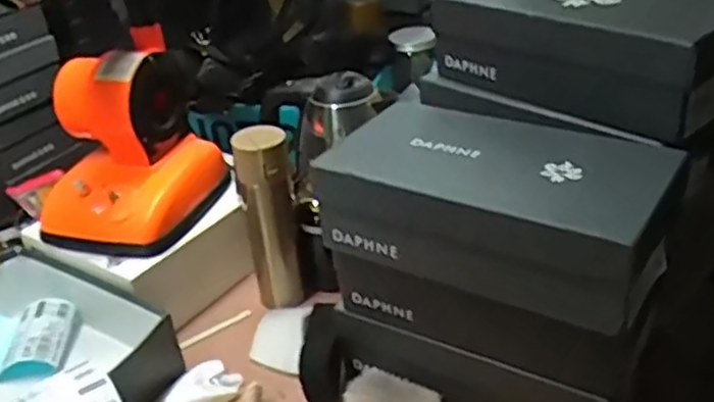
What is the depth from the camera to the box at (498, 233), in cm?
67.4
